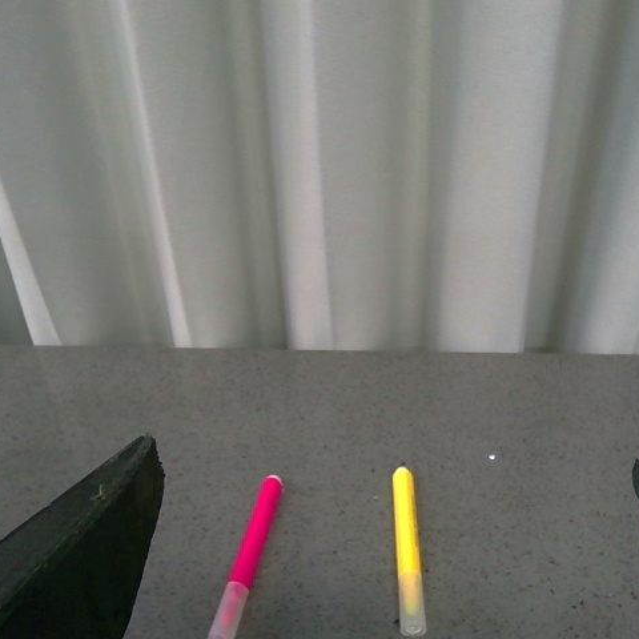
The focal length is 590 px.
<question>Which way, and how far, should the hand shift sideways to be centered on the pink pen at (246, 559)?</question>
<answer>Left 7.5 cm</answer>
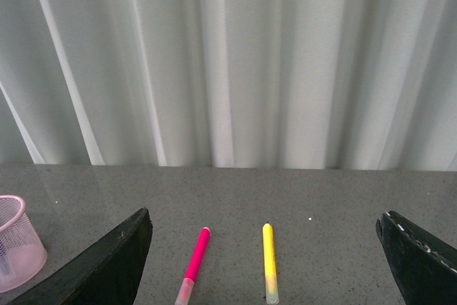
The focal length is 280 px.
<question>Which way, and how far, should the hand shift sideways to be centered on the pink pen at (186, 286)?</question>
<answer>Left 7.7 cm</answer>
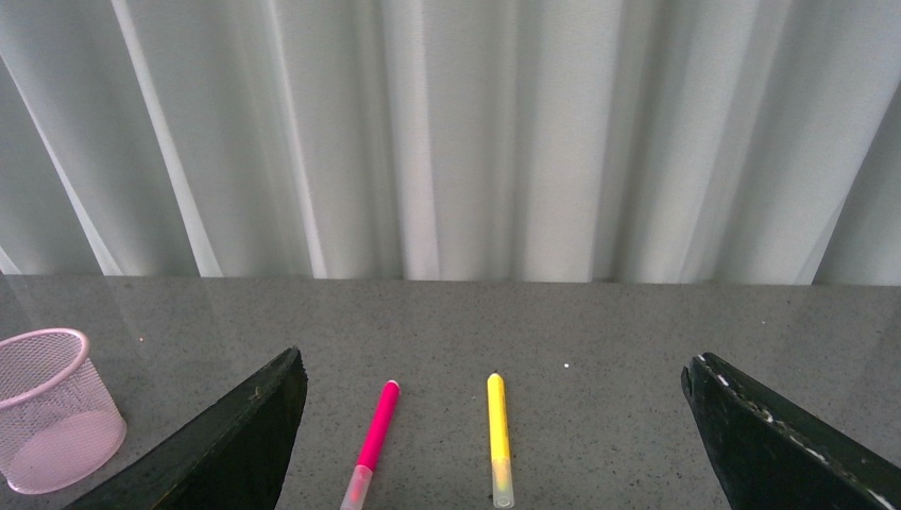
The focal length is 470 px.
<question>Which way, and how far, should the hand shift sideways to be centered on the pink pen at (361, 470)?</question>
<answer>Left 8.0 cm</answer>
